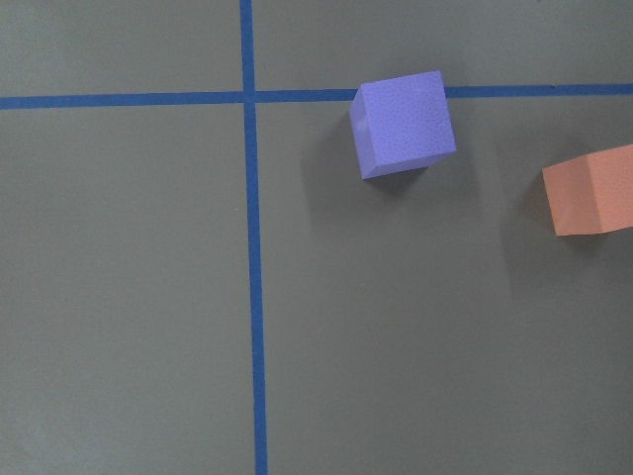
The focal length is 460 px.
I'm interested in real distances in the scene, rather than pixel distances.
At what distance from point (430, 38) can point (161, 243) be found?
29.0cm

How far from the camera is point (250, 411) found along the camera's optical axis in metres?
0.379

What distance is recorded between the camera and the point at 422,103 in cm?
33.7

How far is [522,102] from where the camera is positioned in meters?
0.404

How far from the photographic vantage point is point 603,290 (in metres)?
0.405

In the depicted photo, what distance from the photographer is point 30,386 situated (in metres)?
0.366

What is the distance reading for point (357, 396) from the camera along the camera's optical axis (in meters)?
0.386

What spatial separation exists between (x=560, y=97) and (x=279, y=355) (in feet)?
1.095

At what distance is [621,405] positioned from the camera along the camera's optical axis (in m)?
0.402

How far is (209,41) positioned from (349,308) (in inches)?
9.99

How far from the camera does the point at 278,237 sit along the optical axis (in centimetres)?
38.5

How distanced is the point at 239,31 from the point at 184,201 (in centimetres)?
15.1

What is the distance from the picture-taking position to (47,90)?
14.76 inches

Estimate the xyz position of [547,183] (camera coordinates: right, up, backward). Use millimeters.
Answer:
(202, 49, -400)

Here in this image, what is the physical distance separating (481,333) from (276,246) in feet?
0.626

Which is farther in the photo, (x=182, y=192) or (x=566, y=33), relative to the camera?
(x=566, y=33)

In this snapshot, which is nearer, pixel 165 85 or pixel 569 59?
pixel 165 85

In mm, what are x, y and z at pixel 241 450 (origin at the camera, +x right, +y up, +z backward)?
(-61, -174, -377)

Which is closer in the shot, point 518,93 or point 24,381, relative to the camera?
point 24,381

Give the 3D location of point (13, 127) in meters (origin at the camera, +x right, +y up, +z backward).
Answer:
(-0.247, 0.092, -0.372)

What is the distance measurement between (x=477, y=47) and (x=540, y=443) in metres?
0.350
